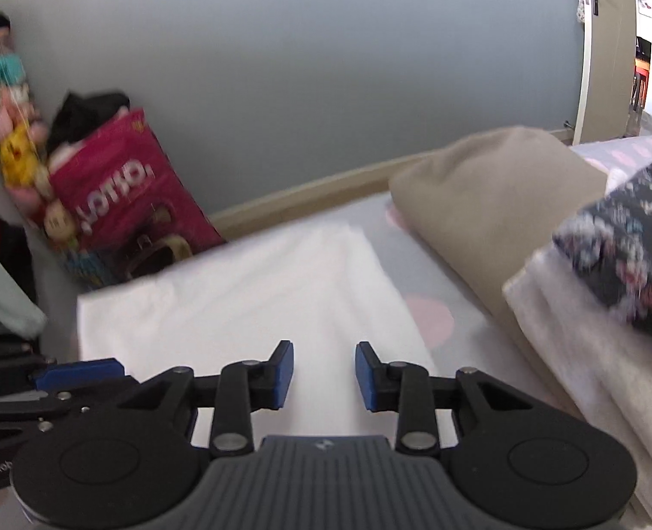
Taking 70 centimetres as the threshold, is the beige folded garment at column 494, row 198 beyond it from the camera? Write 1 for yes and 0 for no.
0
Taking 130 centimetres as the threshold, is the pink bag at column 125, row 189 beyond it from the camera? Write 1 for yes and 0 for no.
0
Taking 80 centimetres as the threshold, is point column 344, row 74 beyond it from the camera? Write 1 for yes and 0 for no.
1
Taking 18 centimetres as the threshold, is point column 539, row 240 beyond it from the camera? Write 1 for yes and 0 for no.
1
